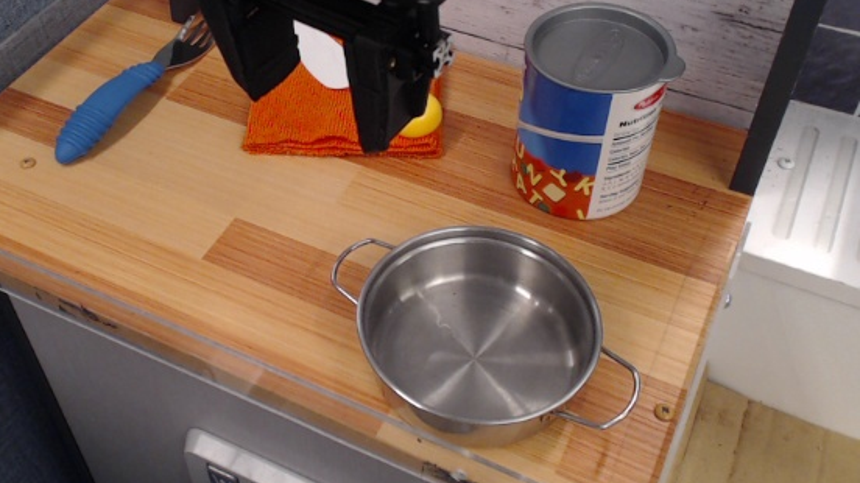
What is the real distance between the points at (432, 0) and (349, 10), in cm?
3.7
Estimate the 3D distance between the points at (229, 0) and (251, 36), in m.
0.019
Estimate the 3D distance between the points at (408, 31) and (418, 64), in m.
0.010
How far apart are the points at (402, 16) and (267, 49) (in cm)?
7.6
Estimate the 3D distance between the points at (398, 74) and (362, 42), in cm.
1.5
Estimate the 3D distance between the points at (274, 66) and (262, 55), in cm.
0.9
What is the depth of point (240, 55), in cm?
31.9
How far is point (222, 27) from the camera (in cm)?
31.1
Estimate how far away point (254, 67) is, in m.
0.327
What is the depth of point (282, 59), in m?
0.338
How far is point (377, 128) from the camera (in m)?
0.293
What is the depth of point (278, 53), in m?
0.335
